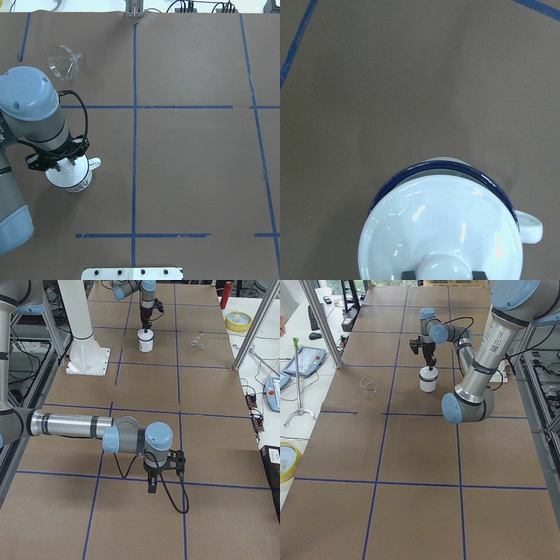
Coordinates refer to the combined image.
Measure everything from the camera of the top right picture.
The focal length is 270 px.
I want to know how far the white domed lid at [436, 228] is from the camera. approximately 14.3 cm
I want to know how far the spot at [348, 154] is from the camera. approximately 29.8 cm
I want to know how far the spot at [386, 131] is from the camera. approximately 29.3 cm
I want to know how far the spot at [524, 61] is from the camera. approximately 27.5 cm
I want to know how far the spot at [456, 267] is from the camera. approximately 13.2 cm
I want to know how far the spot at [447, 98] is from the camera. approximately 28.5 cm
